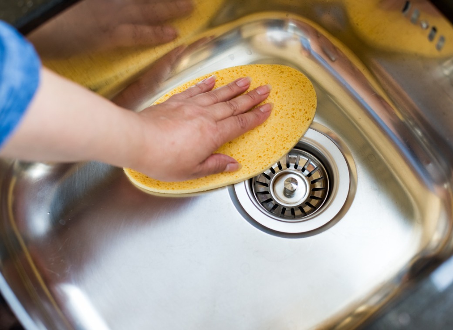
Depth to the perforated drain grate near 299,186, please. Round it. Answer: 58 centimetres
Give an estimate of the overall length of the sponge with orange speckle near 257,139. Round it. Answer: 18 centimetres
